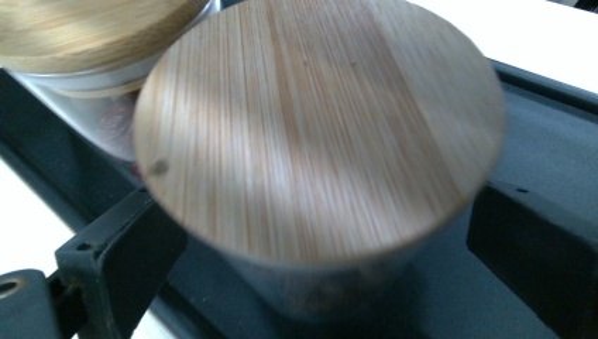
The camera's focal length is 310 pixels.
**Question:** Not the pixel distance, the real one: how far is point 195,325 from point 222,284?
**Answer:** Around 1.7 cm.

**Question:** Not the pixel distance, the real one: how far is point 120,153 from point 174,17?
**Answer:** Around 6.4 cm.

**Question:** Not the pixel distance, the real one: how far is point 177,23 from point 172,226?
**Answer:** Around 5.3 cm.

**Question:** Please verify whether the lens is less than 4 cm from point 174,17. (Y/N)
**Answer:** N.

